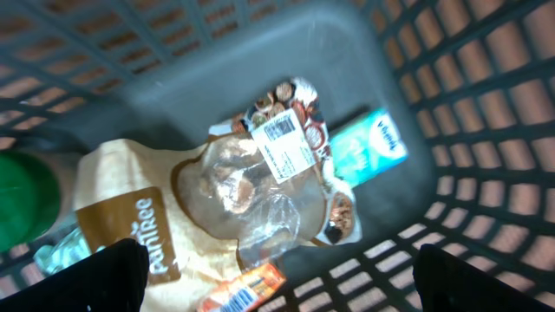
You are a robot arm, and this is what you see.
1. Vertical direction only, in the image: which way is the basket @ <446, 61> from the teal pack, up or down?
up
2. what sideways direction should the basket @ <446, 61> move in to be centred in the image horizontally?
left
3. Is the gripper currently left of the teal pack? (Y/N)
Y
